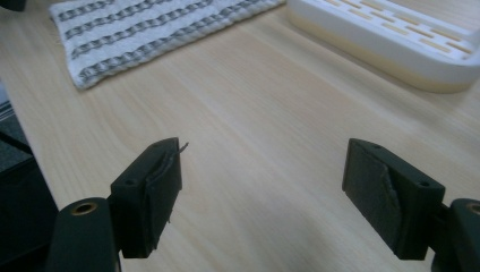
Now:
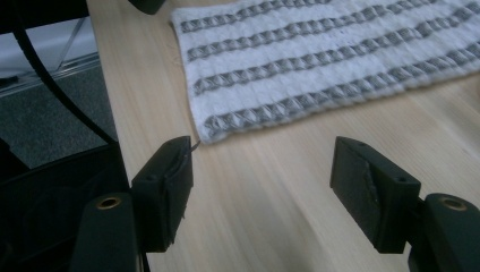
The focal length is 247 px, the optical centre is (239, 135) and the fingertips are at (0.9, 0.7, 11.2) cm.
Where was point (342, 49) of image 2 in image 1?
[188, 6]
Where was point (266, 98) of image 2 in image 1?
[127, 48]
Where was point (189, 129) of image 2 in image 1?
[70, 83]
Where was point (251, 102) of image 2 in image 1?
[115, 53]
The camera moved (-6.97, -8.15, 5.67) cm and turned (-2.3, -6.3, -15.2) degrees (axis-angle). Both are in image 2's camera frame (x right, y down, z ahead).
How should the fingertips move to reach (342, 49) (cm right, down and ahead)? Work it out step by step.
Match in image 1: (188, 6)
Lens distortion: small
Corrected for the turn = (188, 6) rotated by (2.3, 6.3, 15.2) degrees = (252, -11)
Shift in x = 252 - 342 = -90 px
Pixels from centre = 252 - 239 = 13 px
Depth = (focal length * move right - pixels from centre * move ahead) / shift = (247 * (-6.97) - 13 * 5.67) / (-90) = (-1721.59 - 73.71) / (-90) = -1795.3 / (-90) = 19.9 cm
Right of the camera = (x - centre x) * depth / focal length = (342 - 239) * 19.9 / 247 = 8.3 cm
Down from the camera = (y - centre y) * depth / focal length = (49 - 135) * 19.9 / 247 = -6.9 cm
From the fingertips = (right, down, depth) - fingertips = (8.3, -6.9, 19.9) - (0.9, 0.7, 11.2) = (7.4, -7.6, 8.7) cm
Between the fingers? no
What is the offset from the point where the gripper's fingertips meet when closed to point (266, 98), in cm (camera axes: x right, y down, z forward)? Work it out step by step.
Match in image 1: (127, 48)
Lens distortion: small
Corrected for the turn = (127, 48) rotated by (2.3, 6.3, 15.2) degrees = (183, 18)
Shift in x = 183 - 266 = -83 px
Pixels from centre = 183 - 239 = -56 px
Depth = (focal length * move right - pixels from centre * move ahead) / shift = (247 * (-6.97) - (-56) * 5.67) / (-83) = (-1721.59 - (-317.52)) / (-83) = -1404.07 / (-83) = 16.9 cm
Right of the camera = (x - centre x) * depth / focal length = (266 - 239) * 16.9 / 247 = 1.8 cm
Down from the camera = (y - centre y) * depth / focal length = (98 - 135) * 16.9 / 247 = -2.5 cm
From the fingertips = (right, down, depth) - fingertips = (1.8, -2.5, 16.9) - (0.9, 0.7, 11.2) = (0.9, -3.2, 5.7) cm
Between the fingers? no
